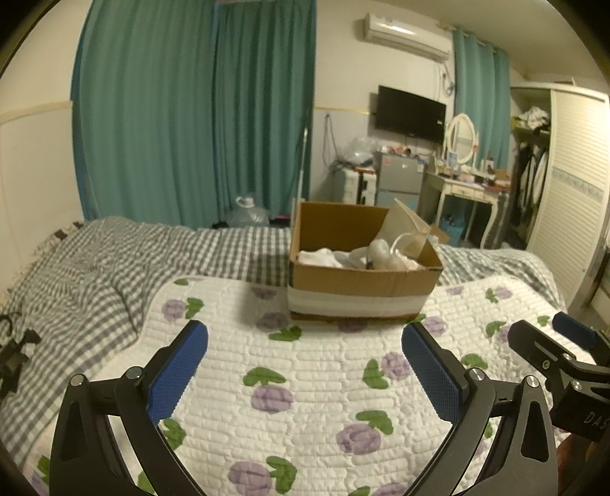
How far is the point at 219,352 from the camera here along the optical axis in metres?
0.284

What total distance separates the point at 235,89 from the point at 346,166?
1.250m

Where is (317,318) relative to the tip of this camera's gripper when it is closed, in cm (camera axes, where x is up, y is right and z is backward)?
(-5.8, 2.3, -21.7)

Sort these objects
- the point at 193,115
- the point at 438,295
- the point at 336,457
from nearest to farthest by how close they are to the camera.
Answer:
the point at 336,457 → the point at 438,295 → the point at 193,115

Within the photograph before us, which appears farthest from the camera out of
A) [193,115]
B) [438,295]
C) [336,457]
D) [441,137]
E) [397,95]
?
[441,137]

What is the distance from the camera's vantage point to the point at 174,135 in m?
1.236

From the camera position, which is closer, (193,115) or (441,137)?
(193,115)

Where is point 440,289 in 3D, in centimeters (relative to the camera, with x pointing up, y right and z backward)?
(-6.3, 26.9, -39.8)

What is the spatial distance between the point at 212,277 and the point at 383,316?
0.985ft

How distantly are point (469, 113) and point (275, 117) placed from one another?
6.409ft

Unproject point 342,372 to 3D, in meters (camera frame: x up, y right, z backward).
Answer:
(-0.148, 0.052, -0.273)

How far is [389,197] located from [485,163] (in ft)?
4.345

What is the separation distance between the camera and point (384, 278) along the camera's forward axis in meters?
0.285

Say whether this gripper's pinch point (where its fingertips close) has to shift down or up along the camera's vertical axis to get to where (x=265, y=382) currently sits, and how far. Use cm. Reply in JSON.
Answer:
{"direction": "down", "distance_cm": 12.0}

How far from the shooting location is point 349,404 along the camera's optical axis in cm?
23.5

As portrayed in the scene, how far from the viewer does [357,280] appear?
0.288m

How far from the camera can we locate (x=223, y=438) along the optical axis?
0.190 meters

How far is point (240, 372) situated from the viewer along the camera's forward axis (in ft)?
0.870

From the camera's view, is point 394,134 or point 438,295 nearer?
point 438,295

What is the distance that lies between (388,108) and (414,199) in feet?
2.798

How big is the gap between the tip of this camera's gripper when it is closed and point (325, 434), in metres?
0.176

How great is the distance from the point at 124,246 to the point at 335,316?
53.3 centimetres

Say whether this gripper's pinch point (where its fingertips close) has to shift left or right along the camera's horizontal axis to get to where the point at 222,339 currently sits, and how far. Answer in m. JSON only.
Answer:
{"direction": "left", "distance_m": 0.111}

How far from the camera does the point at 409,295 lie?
30.7 centimetres

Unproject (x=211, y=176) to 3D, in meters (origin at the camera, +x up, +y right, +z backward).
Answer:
(0.733, -0.832, -1.965)

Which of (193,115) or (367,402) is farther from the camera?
(193,115)

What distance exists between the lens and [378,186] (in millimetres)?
1725
